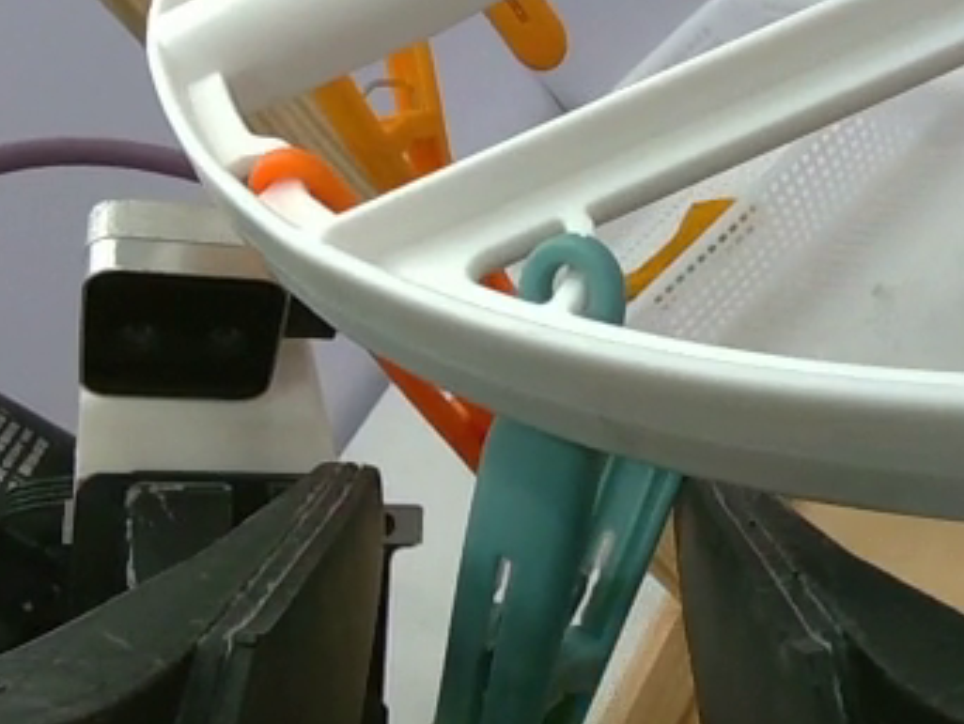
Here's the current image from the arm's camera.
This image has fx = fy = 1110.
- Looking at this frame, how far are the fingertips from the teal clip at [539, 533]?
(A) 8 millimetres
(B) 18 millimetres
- (B)
